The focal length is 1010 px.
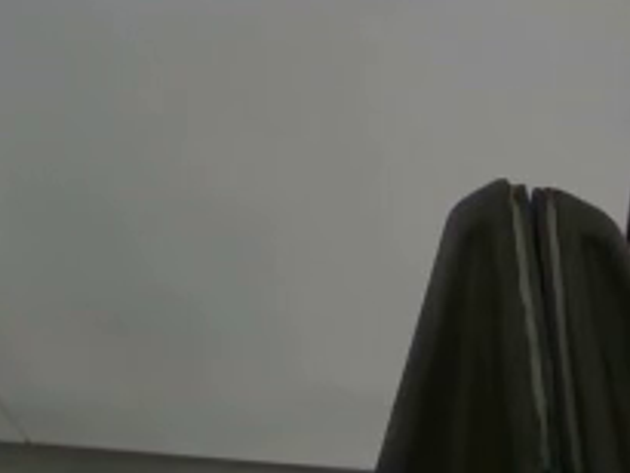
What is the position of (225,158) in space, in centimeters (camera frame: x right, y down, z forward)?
(-3.9, -3.6, 48.2)

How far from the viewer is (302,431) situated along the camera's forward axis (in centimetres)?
67.4

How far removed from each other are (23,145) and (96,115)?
0.154 ft

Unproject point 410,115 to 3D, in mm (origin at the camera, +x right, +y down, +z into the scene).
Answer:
(44, -52, 443)

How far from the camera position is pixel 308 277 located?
54.4 centimetres

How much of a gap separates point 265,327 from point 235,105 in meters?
0.171

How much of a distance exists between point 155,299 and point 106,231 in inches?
2.32

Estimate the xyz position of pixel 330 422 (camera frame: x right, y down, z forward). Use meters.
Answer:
(0.013, 0.123, 0.663)

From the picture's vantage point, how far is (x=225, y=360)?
2.038 feet

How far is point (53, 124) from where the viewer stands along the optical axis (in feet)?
1.577

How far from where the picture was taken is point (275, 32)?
0.419 m

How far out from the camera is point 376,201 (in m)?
0.490

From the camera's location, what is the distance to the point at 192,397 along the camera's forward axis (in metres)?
0.660

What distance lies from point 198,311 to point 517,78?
9.79 inches

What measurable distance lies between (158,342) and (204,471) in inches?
8.47

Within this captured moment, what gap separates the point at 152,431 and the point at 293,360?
0.473 ft

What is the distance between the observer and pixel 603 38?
1.294 feet

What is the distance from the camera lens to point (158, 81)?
45.0cm
